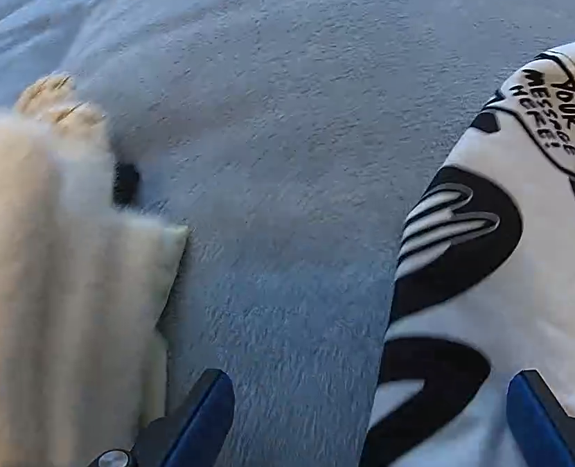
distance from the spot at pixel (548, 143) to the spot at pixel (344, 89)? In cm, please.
around 10 centimetres
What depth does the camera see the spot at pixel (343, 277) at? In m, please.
around 0.16 metres
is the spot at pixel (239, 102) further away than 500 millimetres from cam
no
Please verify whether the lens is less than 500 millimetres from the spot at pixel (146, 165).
yes
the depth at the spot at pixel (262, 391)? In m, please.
around 0.15 metres
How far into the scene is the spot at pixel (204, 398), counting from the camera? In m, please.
around 0.10 metres
